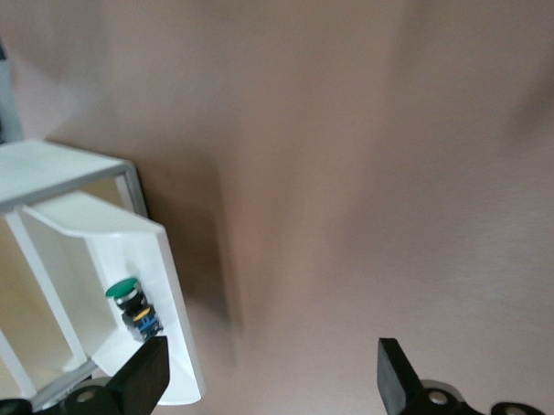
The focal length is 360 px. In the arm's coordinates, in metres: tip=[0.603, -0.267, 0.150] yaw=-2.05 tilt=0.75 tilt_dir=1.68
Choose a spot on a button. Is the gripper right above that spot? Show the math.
Button: at (134, 307)
Where the gripper would land: (402, 228)
Offset right in the image: about -0.283 m
Offset up in the image: about -0.155 m
Image right, in the arm's axes = (cos(yaw), sin(yaw)) = (cos(-2.05), sin(-2.05)) = (-0.461, -0.887)
Image up, in the arm's axes = (-sin(yaw), cos(yaw)) = (0.887, -0.461)
Move = offset right * image right + offset up * image up = -0.283 * (-0.461, -0.887) + (-0.155) * (0.887, -0.461) = (-0.007, 0.322) m
Goal = tip + move = (0.603, -0.267) + (-0.007, 0.322) = (0.596, 0.055) m
Distance to move = sqrt((-0.007)^2 + 0.322^2) = 0.322 m
Lined up (within 0.02 m)? 0.322 >= 0.02, so no
